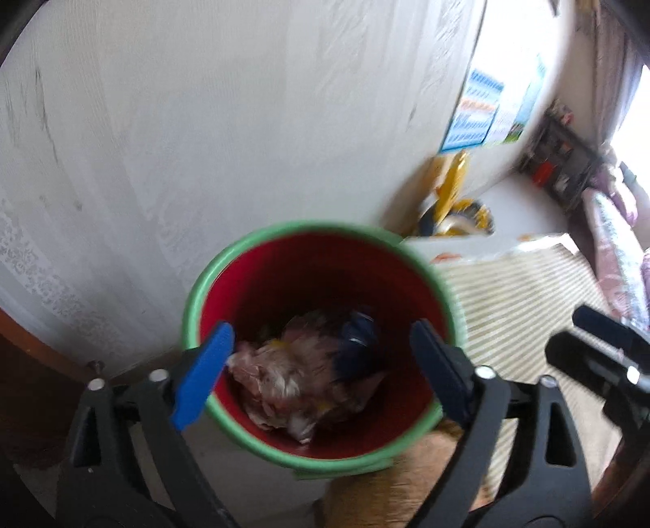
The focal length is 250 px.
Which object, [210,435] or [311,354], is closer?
[311,354]

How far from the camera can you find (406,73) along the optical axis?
1.132 feet

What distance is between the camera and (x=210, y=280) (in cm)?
20.6

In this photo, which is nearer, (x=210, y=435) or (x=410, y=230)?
(x=210, y=435)

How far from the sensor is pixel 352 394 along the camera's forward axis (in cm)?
29.3

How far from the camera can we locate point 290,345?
28.8 centimetres

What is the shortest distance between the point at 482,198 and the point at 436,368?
5.075ft

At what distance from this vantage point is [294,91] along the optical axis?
275 mm

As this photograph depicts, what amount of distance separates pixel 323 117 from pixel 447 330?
0.325 meters

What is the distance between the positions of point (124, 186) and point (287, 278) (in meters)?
0.241

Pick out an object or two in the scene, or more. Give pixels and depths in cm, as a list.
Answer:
- dark blue snack wrapper (358, 345): 31.5 cm

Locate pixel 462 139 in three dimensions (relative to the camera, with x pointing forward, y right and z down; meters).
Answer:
(0.656, 0.448, -0.375)

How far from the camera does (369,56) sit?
0.933ft

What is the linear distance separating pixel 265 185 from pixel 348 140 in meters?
0.165

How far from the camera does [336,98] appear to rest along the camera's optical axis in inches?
12.54

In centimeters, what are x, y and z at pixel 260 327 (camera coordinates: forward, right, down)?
(34.4, -9.2, 10.4)

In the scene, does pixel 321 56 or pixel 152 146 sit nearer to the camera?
pixel 152 146

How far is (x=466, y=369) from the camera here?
0.069m
